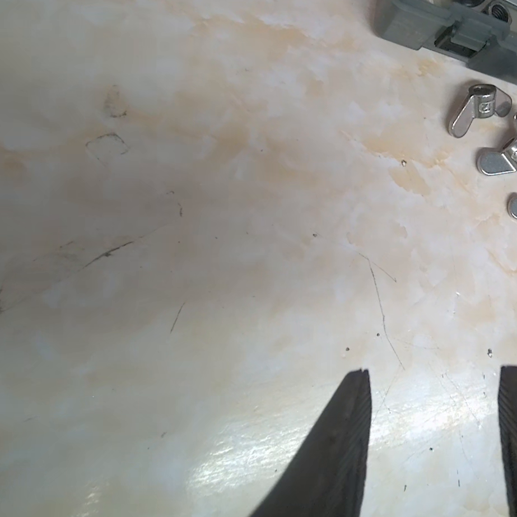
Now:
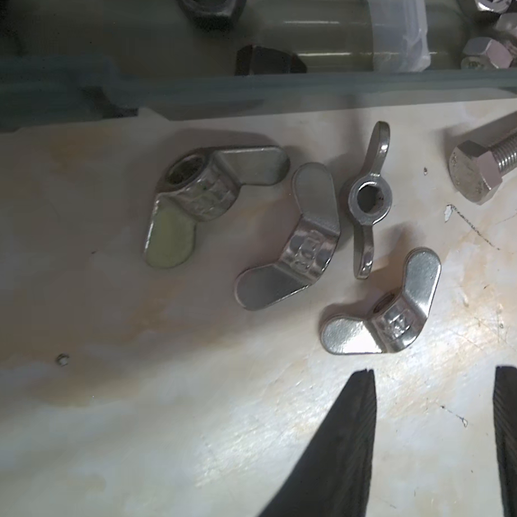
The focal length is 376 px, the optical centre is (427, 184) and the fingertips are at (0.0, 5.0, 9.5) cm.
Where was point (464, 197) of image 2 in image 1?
out of view
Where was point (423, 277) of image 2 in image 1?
out of view
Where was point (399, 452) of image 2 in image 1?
out of view
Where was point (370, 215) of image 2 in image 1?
out of view
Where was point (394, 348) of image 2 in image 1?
out of view
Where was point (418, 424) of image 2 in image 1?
out of view
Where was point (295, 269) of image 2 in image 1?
[510, 158]
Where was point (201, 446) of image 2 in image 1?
[447, 238]
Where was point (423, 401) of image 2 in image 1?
out of view
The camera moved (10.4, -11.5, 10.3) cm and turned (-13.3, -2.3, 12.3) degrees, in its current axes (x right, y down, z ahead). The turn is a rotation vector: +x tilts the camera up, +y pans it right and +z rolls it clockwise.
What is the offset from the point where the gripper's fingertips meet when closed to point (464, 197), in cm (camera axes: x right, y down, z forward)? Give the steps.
Match in image 1: out of view, so can't triangulate
Depth by eye ≈ 17.2 cm
Right of the camera = (x - centre x) × depth / focal length = (464 - 427) × 17.2 / 376 = 1.7 cm
Down from the camera = (y - centre y) × depth / focal length = (197 - 184) × 17.2 / 376 = 0.6 cm
Offset = (right, down, depth) - fingertips = (1.7, 0.6, 17.2) - (0.0, 5.0, 9.5) = (1.7, -4.4, 7.7) cm
Between the fingers? no
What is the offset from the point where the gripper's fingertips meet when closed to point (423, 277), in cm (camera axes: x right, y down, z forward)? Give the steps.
Match in image 1: out of view, so can't triangulate
Depth by eye ≈ 15.2 cm
Right of the camera ≈ -0.2 cm
Down from the camera ≈ 3.5 cm
Offset = (right, down, depth) - fingertips = (-0.2, 3.5, 15.2) - (0.0, 5.0, 9.5) = (-0.2, -1.5, 5.7) cm
Between the fingers? no
